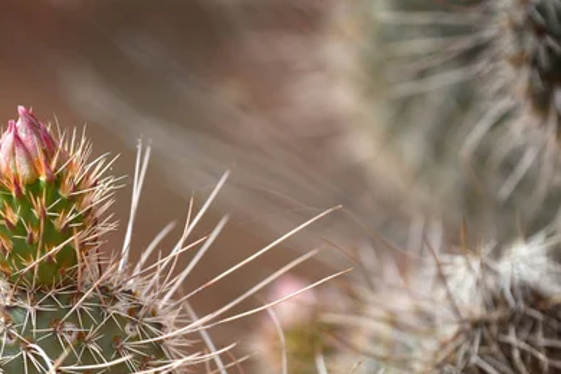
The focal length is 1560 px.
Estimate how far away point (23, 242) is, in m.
0.37
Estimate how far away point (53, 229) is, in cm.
37.3
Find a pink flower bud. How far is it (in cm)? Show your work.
Pixel: (25, 151)
Endpoints: (12, 181), (36, 118)
Size in the image = √((36 - 12)² + (181 - 118)²) = 67 px
Real size ≈ 1.6 cm
Depth = focal length · real size / size in the image = 1560 · 1.6 / 67 = 37.3 cm
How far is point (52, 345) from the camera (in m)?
0.37
